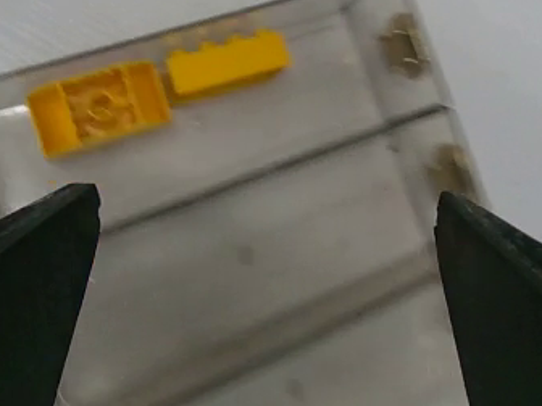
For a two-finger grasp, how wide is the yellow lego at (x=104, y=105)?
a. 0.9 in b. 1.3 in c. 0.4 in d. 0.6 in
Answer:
b
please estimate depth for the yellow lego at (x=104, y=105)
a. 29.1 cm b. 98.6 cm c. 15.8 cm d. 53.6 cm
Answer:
a
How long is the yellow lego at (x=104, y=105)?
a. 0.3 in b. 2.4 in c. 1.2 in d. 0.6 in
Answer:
b
